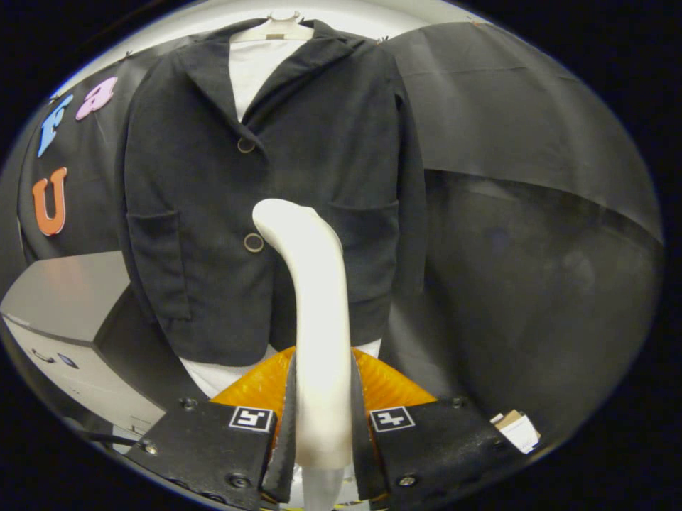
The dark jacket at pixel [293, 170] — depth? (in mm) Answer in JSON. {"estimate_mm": 230}
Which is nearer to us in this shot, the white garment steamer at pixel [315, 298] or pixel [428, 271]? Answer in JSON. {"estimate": "white garment steamer at pixel [315, 298]"}
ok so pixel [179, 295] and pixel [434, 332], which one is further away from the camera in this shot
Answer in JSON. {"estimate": "pixel [434, 332]"}
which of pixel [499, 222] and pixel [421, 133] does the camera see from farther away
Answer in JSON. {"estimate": "pixel [421, 133]"}
